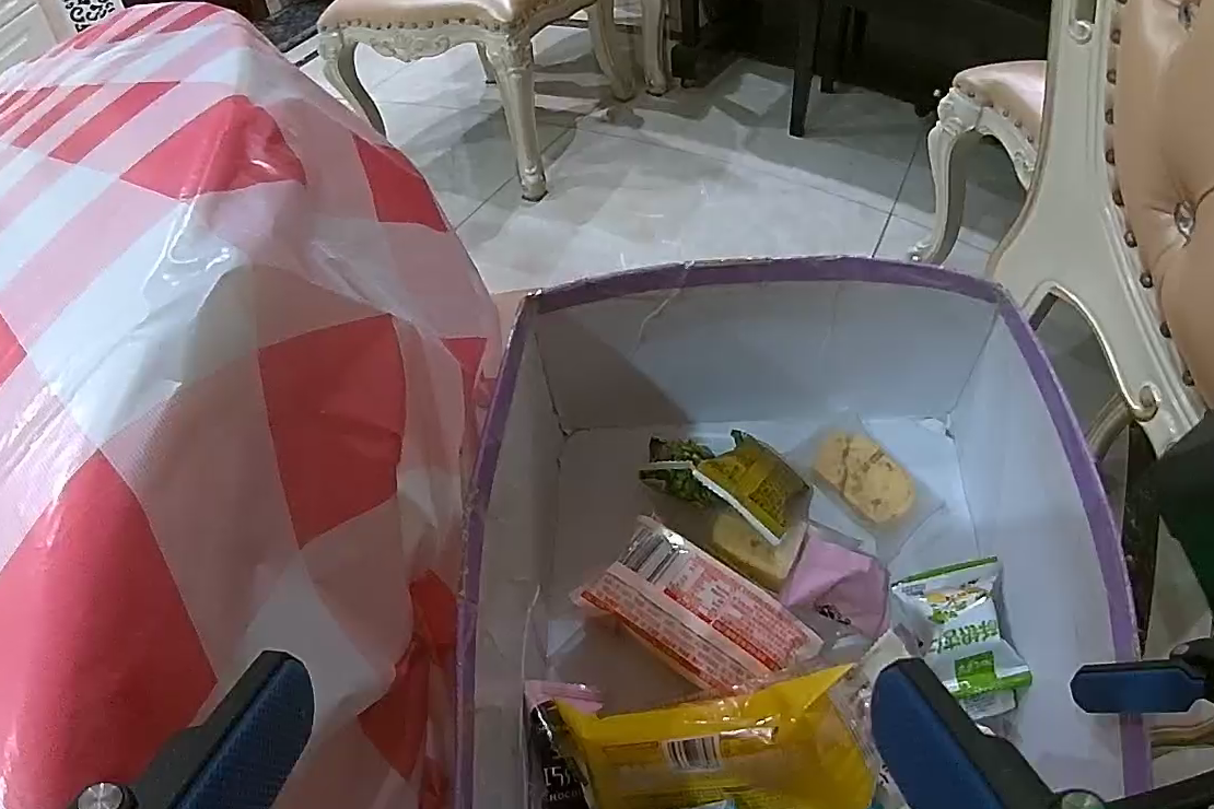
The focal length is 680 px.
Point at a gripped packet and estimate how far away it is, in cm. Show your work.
Position in the image: (707, 620)
Edges: (667, 663), (732, 569)
Size in the image = √((732 − 667)² + (663 − 569)²) = 114 px
True size ≈ 5.1 cm
Distance from the camera = focal length × true size ÷ size in the image = 680 × 5.1 ÷ 114 = 30.4 cm
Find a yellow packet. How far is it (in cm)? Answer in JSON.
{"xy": [773, 749], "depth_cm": 23.5}
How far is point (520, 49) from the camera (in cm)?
111.2
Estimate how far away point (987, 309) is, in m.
0.287
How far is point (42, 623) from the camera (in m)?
0.083
